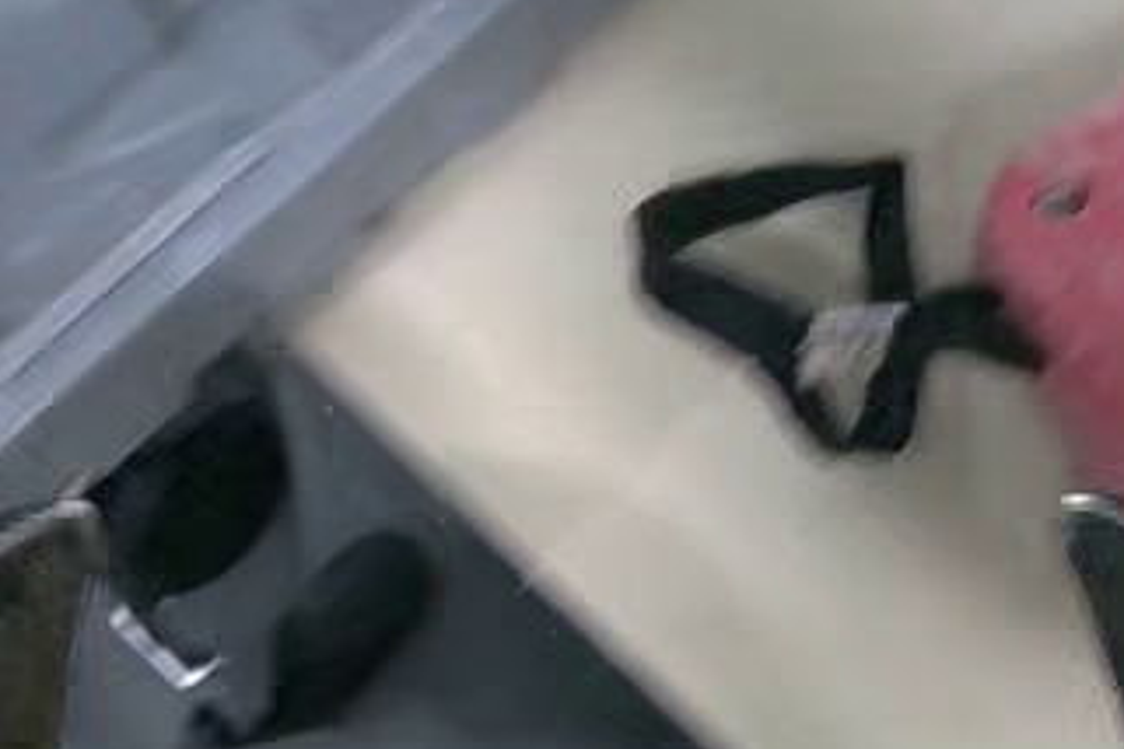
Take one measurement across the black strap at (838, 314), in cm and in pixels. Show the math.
True size ≈ 3.2 cm
Opposite edges: (732, 175), (915, 414)
Apparent size = √((915 - 732)² + (414 - 175)²) = 301 px
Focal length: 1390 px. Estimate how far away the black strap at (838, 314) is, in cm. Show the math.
Distance = focal length · true size / apparent size = 1390 · 3.2 / 301 = 14.8 cm
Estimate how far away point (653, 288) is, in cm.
14.6
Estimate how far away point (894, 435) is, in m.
0.137
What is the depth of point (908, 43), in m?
0.151
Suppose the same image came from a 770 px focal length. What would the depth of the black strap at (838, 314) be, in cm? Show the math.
Distance = focal length · true size / apparent size = 770 · 3.2 / 301 = 8.2 cm
